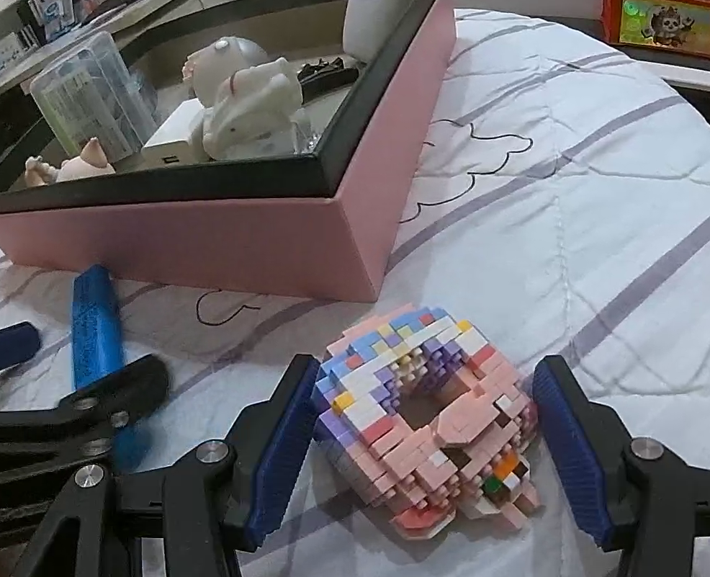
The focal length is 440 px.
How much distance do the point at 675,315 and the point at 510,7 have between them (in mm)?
1269

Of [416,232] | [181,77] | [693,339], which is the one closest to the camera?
[693,339]

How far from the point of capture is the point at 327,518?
0.108 metres

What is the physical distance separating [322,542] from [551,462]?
63 mm

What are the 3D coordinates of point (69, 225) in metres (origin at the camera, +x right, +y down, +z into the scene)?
(-0.132, -0.025, 0.171)

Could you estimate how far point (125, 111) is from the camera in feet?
0.784

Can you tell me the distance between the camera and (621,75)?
199 millimetres

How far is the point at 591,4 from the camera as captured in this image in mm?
921

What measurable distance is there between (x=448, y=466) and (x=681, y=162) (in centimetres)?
16.4

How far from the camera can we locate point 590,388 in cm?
10.9

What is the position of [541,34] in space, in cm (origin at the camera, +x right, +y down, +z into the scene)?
(12.2, -17.3, 24.7)

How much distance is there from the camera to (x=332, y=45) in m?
0.302

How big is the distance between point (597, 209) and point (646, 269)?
33 mm

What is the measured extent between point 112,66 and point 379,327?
0.783 ft

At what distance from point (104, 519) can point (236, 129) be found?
17.1 cm

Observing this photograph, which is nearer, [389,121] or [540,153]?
[389,121]

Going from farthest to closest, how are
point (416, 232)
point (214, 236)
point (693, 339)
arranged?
point (416, 232) → point (214, 236) → point (693, 339)

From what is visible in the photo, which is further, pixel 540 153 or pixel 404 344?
pixel 540 153

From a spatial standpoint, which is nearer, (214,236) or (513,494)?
(513,494)

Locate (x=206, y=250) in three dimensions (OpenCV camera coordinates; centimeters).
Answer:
(-5.3, -1.3, 15.2)

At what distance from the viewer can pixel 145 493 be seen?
0.237 feet

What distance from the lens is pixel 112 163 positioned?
0.260 metres

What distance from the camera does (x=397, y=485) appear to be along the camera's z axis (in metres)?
0.090
